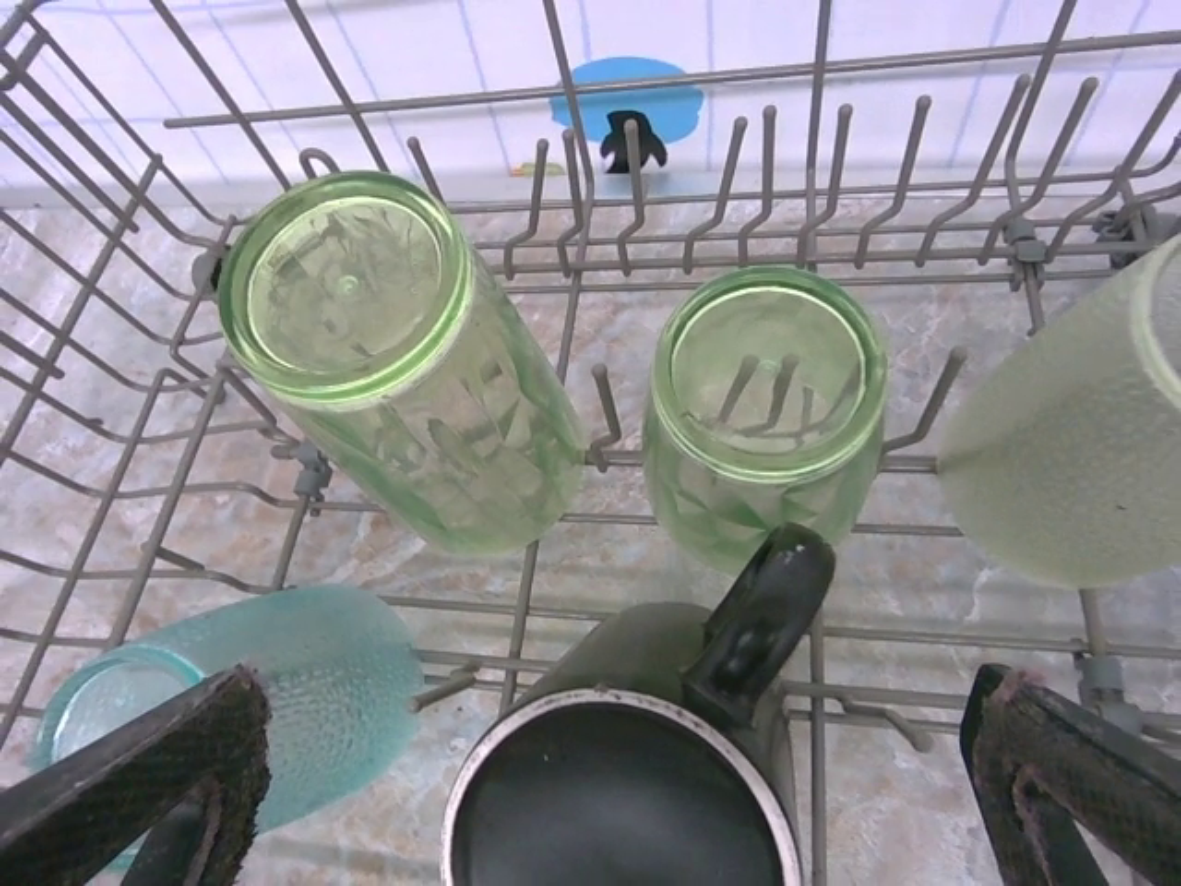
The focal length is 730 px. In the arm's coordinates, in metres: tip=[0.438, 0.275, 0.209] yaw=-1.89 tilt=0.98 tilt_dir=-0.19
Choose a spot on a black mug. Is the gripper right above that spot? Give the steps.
Black mug: pixel (644, 776)
Going straight down, the gripper lands at: (670, 763)
Error right in the image ≈ -0.006 m
Error up in the image ≈ -0.002 m
Image right, in the arm's axes = (cos(yaw), sin(yaw)) = (cos(-1.89), sin(-1.89)) = (-0.314, -0.949)
Image up, in the arm's axes = (-sin(yaw), cos(yaw)) = (0.949, -0.314)
Move = error right × image right + error up × image up = -0.006 × (-0.314, -0.949) + (-0.002) × (0.949, -0.314) = (0.000, 0.006) m
Goal = tip + move = (0.438, 0.275) + (0.000, 0.006) = (0.438, 0.281) m
Length of the move = √(0.000² + 0.006²) = 0.006 m
Lined up (within 0.02 m)? 0.006 < 0.02, so yes
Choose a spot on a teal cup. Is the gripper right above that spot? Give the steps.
Teal cup: pixel (336, 687)
Going straight down, the gripper lands at: (670, 763)
Error right in the image ≈ -0.103 m
Error up in the image ≈ 0.026 m
Image right, in the arm's axes = (cos(yaw), sin(yaw)) = (cos(-1.89), sin(-1.89)) = (-0.314, -0.949)
Image up, in the arm's axes = (-sin(yaw), cos(yaw)) = (0.949, -0.314)
Move = error right × image right + error up × image up = -0.103 × (-0.314, -0.949) + 0.026 × (0.949, -0.314) = (0.057, 0.090) m
Goal = tip + move = (0.438, 0.275) + (0.057, 0.090) = (0.495, 0.365) m
Length of the move = √(0.057² + 0.090²) = 0.107 m
Lined up (within 0.02 m)? 0.107 ≥ 0.02, so no
